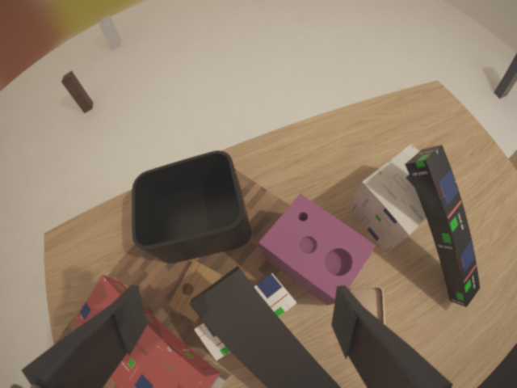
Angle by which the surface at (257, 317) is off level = 25°
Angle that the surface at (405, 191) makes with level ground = 0°
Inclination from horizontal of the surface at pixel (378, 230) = 90°
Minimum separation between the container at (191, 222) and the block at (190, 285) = 0.7 cm
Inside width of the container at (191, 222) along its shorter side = 11.7 cm
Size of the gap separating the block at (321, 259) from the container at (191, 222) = 3.3 cm
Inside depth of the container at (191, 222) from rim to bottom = 7.6 cm
